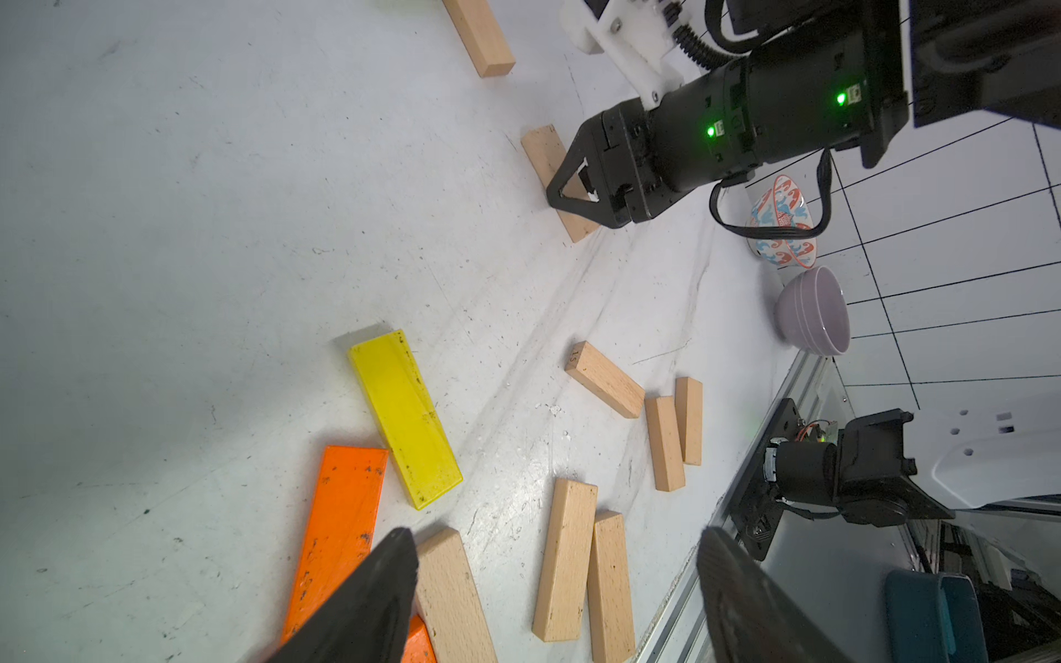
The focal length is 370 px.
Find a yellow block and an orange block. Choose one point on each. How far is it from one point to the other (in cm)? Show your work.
Yellow block: pixel (384, 364), depth ≈ 20.0 cm
Orange block: pixel (340, 528), depth ≈ 17.6 cm
Offset across the image ≈ 7.1 cm
Depth offset = 20.0 - 17.6 = 2.4 cm
Total distance = √(offset across the image² + depth offset²) = √(7.1² + 2.4²) = 7.5 cm
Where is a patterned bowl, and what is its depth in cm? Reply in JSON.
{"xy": [782, 210], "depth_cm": 48.3}
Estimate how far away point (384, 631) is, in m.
0.080
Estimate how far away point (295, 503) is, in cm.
17.9
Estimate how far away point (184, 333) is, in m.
0.166
